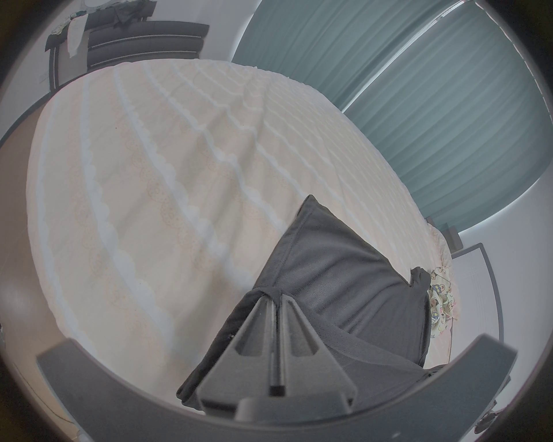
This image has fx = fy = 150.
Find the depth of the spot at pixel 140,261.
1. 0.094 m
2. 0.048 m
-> 1
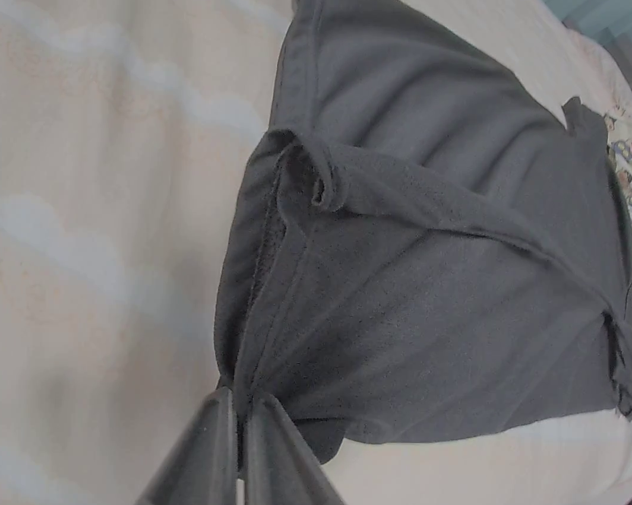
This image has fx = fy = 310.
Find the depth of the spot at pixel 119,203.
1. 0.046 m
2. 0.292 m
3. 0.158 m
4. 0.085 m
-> 4
